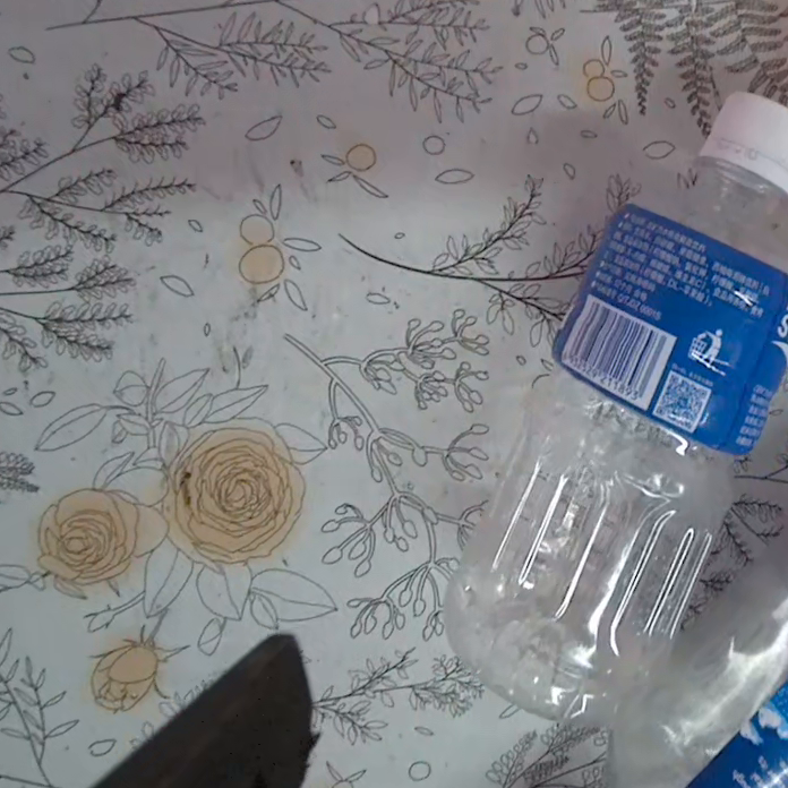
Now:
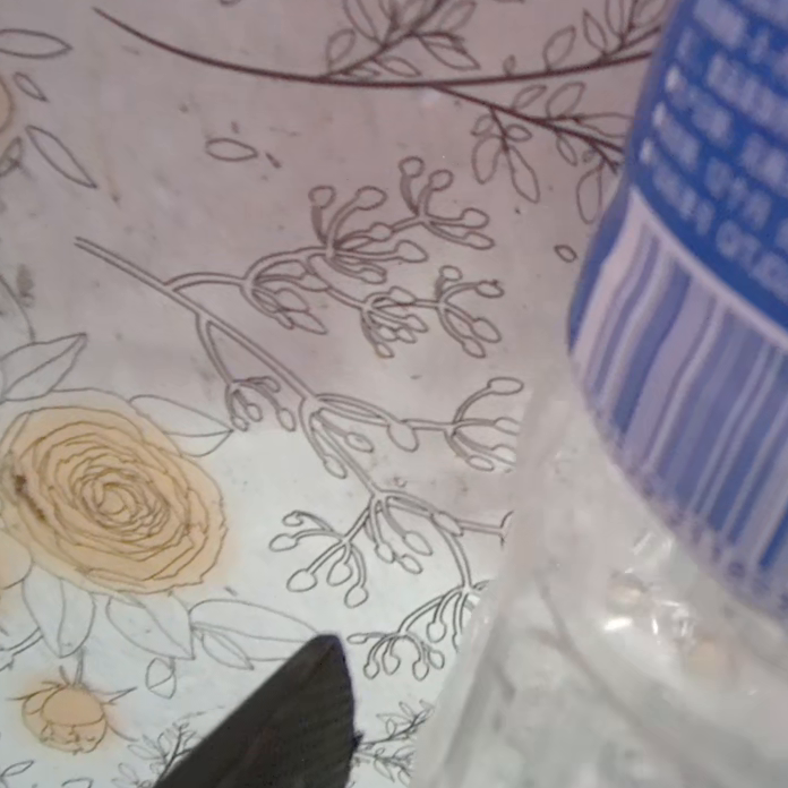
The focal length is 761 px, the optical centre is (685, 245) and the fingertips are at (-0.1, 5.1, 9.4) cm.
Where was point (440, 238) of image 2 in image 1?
[464, 348]
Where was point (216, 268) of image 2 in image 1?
[350, 355]
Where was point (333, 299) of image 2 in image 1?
[404, 375]
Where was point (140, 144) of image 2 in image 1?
[336, 292]
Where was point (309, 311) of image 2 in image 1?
[390, 381]
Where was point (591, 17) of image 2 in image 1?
[547, 259]
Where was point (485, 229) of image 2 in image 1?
[486, 345]
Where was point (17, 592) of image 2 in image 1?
[143, 560]
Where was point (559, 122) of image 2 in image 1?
[527, 300]
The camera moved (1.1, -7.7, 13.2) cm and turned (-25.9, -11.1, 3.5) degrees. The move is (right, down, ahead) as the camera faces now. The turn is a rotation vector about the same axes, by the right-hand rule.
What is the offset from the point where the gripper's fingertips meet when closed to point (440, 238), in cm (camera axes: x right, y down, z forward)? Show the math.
Match in image 1: (464, 348)
Lens distortion: small
Without the rotation = (464, 348) rotated by (25.9, 11.1, -3.5) degrees = (610, 6)
Parallax in y = 6 - 238 = -232 px
Pixels from centre = 6 - 245 = -239 px
Depth = (focal length * move down - pixels from centre * move ahead) / parallax = (761 * (-7.7) - (-239) * 13.2) / (-232) = (-5859.7 - (-3154.8)) / (-232) = -2704.9 / (-232) = 11.7 cm
Right of the camera = (x - centre x) * depth / focal length = (440 - 685) * 11.7 / 761 = -3.8 cm
Down from the camera = (y - centre y) * depth / focal length = (238 - 245) * 11.7 / 761 = -0.1 cm
From the fingertips = (right, down, depth) - fingertips = (-3.8, -0.1, 11.7) - (-0.1, 5.1, 9.4) = (-3.7, -5.2, 2.3) cm
Between the fingers? no
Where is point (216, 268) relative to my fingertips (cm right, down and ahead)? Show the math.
Match in image 1: (350, 355)
Lens distortion: small
Without the rotation = (350, 355) rotated by (25.9, 11.1, -3.5) degrees = (505, 22)
Parallax in x = 505 - 216 = 289 px
Pixels from centre = 505 - 685 = -180 px
Depth = (focal length * move right - pixels from centre * move ahead) / parallax = (761 * 1.1 - (-180) * 13.2) / 289 = (837.1 - (-2376)) / 289 = 3213.1 / 289 = 11.1 cm
Right of the camera = (x - centre x) * depth / focal length = (216 - 685) * 11.1 / 761 = -6.8 cm
Down from the camera = (y - centre y) * depth / focal length = (268 - 245) * 11.1 / 761 = 0.3 cm
From the fingertips = (right, down, depth) - fingertips = (-6.8, 0.3, 11.1) - (-0.1, 5.1, 9.4) = (-6.7, -4.8, 1.7) cm
Between the fingers? no
